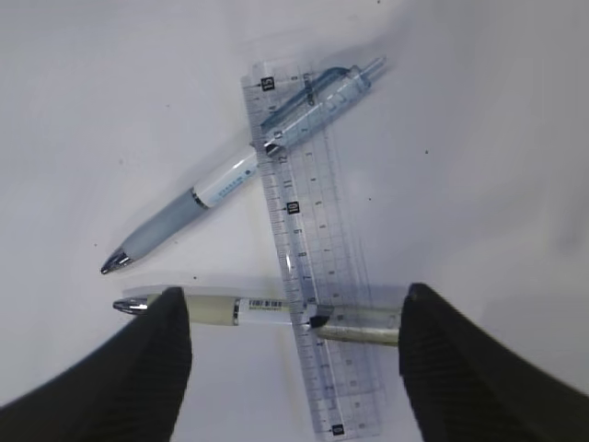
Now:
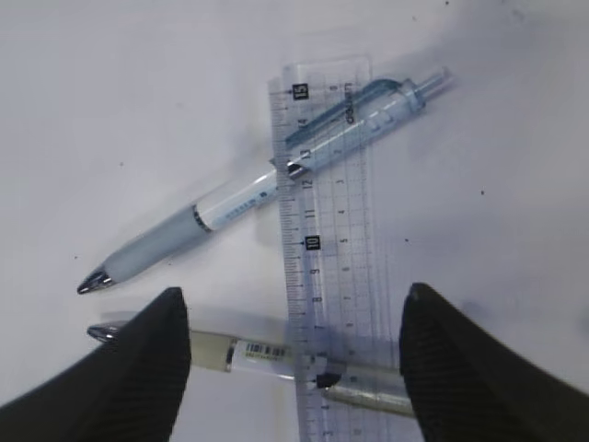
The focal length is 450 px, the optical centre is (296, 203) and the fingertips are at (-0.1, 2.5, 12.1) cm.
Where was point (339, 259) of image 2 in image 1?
[316, 219]
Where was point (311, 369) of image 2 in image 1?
[305, 314]
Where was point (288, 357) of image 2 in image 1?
[285, 307]
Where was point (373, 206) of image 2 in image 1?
[339, 172]
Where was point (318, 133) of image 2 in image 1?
[287, 117]
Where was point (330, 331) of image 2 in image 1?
[316, 279]
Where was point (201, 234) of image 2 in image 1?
[200, 212]
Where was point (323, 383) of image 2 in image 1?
[315, 324]
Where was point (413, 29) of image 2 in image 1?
[354, 26]
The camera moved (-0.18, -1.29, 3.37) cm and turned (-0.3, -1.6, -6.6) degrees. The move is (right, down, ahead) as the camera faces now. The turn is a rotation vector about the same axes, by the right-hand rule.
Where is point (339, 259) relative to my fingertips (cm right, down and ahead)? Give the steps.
In image 1: (316, 219)
Lens distortion: small
With the camera's turn undone = (316, 219) rotated by (0.3, 1.6, 6.6) degrees = (327, 220)
Shift in y = 220 - 259 = -39 px
Pixels from centre = 220 - 203 = 17 px
Depth = (focal length * move down - pixels from centre * move ahead) / shift = (450 * (-1.29) - 17 * 3.37) / (-39) = (-580.5 - 57.29) / (-39) = -637.79 / (-39) = 16.4 cm
Right of the camera = (x - centre x) * depth / focal length = (339 - 296) * 16.4 / 450 = 1.6 cm
Down from the camera = (y - centre y) * depth / focal length = (259 - 203) * 16.4 / 450 = 2.0 cm
Offset = (right, down, depth) - fingertips = (1.6, 2.0, 16.4) - (-0.1, 2.5, 12.1) = (1.7, -0.5, 4.3) cm
Would closing now pinch that exact spot? no
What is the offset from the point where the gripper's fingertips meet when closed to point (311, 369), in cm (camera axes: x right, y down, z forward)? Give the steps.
In image 1: (305, 314)
Lens distortion: small
With the camera's turn undone = (305, 314) rotated by (0.3, 1.6, 6.6) degrees = (305, 313)
Shift in y = 313 - 369 = -56 px
Pixels from centre = 313 - 203 = 110 px
Depth = (focal length * move down - pixels from centre * move ahead) / shift = (450 * (-1.29) - 110 * 3.37) / (-56) = (-580.5 - 370.7) / (-56) = -951.2 / (-56) = 17.0 cm
Right of the camera = (x - centre x) * depth / focal length = (311 - 296) * 17.0 / 450 = 0.6 cm
Down from the camera = (y - centre y) * depth / focal length = (369 - 203) * 17.0 / 450 = 6.3 cm
Offset = (right, down, depth) - fingertips = (0.6, 6.3, 17.0) - (-0.1, 2.5, 12.1) = (0.7, 3.8, 4.9) cm
Would closing now pinch that exact spot? no
